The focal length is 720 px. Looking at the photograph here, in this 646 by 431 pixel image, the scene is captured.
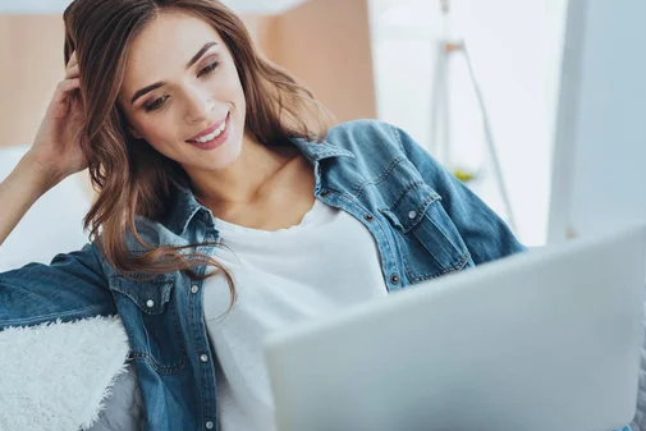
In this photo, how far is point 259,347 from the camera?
1.07 m

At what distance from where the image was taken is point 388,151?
1281mm

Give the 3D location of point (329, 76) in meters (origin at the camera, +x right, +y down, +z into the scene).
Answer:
(0.02, -0.49, 2.55)

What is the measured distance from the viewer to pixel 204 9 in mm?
1188

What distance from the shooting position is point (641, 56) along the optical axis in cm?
182

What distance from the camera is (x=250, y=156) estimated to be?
51.4 inches

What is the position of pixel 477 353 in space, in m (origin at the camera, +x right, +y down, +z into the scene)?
(0.13, 0.12, 0.61)

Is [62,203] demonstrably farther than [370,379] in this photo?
Yes

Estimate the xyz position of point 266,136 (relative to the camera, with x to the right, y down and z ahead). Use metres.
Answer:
(-0.11, -0.15, 1.35)

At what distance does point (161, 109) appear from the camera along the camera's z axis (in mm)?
1145

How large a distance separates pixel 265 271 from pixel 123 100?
0.36 metres

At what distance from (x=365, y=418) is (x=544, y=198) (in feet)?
6.25

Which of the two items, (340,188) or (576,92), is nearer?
(340,188)

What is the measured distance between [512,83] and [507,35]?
0.16 m

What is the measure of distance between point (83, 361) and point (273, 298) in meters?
0.29

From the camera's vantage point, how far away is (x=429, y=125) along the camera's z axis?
119 inches

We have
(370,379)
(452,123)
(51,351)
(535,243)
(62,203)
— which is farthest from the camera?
(452,123)

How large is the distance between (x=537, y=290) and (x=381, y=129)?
0.75 meters

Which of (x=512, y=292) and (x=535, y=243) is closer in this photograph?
(x=512, y=292)

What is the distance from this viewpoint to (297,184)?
4.17ft

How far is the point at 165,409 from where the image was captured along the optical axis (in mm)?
1046

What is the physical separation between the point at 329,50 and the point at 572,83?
87cm

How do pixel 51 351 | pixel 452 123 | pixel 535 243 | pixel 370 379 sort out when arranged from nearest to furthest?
pixel 370 379
pixel 51 351
pixel 535 243
pixel 452 123
